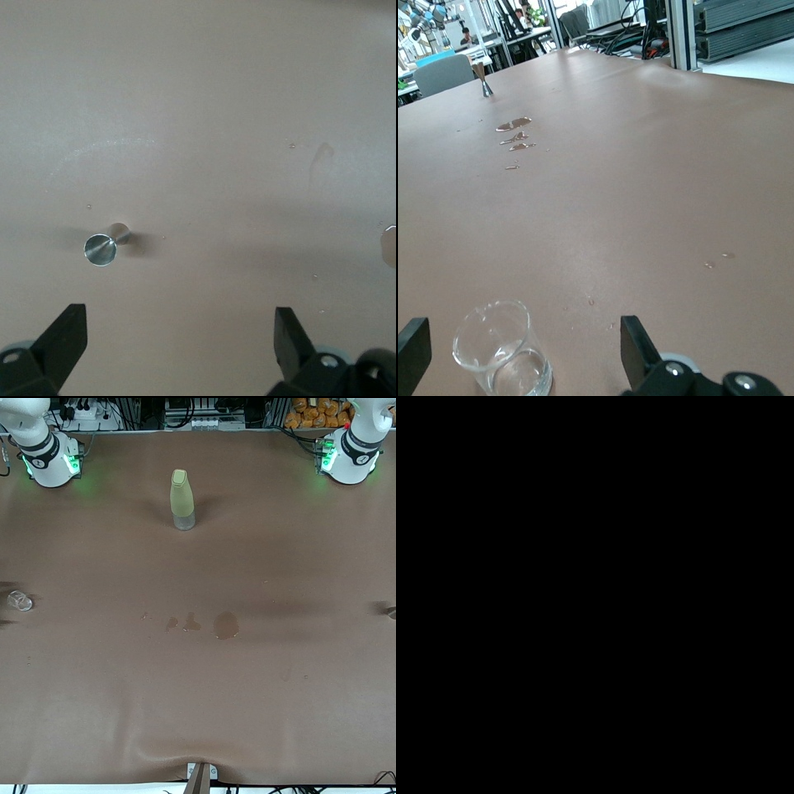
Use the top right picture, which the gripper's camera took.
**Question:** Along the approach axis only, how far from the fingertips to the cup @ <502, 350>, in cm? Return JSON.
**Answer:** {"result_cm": 8.2}

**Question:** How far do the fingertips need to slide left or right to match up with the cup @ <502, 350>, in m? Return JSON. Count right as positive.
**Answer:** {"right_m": -0.025}

